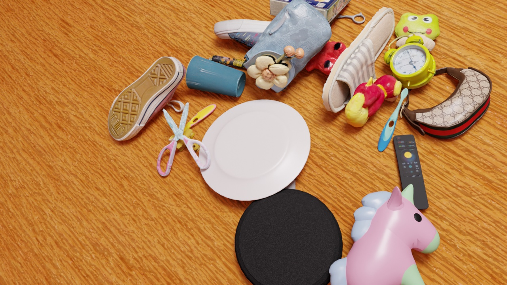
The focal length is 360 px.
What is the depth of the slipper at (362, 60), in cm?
75.3
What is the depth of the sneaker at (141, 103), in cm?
83.4
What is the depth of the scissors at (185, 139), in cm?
77.7
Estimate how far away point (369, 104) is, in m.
0.692
